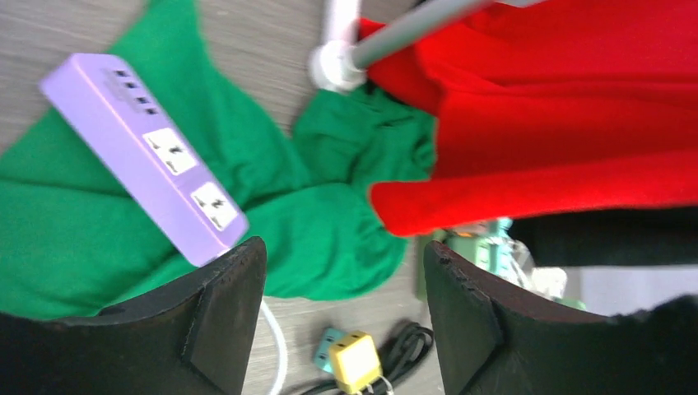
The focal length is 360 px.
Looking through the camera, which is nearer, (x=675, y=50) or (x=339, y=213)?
(x=675, y=50)

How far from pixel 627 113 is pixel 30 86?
394 mm

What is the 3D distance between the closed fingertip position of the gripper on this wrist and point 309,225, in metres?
0.182

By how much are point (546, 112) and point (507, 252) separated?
26.7 centimetres

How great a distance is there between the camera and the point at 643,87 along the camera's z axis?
210 millimetres

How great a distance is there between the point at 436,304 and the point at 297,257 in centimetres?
21.4

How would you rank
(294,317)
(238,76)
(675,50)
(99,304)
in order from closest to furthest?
1. (675,50)
2. (99,304)
3. (238,76)
4. (294,317)

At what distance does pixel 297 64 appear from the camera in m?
0.377

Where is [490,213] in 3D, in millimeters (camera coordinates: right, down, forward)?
(90, 9, 226)

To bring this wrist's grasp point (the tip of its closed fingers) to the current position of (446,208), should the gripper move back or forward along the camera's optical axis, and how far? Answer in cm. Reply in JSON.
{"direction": "forward", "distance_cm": 9.3}

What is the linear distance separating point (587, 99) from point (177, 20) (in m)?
0.312

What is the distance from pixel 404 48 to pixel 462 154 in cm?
11.9

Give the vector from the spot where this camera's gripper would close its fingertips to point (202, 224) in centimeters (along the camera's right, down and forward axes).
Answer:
(-9.9, -0.1, 9.7)

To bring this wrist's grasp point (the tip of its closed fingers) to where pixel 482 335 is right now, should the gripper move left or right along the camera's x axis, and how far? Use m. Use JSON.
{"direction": "right", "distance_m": 0.033}

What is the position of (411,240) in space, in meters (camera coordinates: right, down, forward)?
(0.082, 0.054, 0.468)

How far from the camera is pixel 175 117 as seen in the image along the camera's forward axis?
28.9cm

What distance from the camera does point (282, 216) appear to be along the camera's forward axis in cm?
31.7

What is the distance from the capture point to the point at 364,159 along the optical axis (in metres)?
0.385

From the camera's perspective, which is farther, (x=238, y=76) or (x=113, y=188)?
(x=238, y=76)

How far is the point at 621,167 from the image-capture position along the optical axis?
179 mm

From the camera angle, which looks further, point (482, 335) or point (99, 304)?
point (99, 304)

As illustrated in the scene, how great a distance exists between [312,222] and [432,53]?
183mm

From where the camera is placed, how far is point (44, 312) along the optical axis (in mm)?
232

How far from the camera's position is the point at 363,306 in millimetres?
414

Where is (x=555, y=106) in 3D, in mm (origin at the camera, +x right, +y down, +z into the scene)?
(139, -63, 237)

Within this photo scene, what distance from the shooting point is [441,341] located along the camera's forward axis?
0.114 meters

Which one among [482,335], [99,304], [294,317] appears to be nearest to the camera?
[482,335]
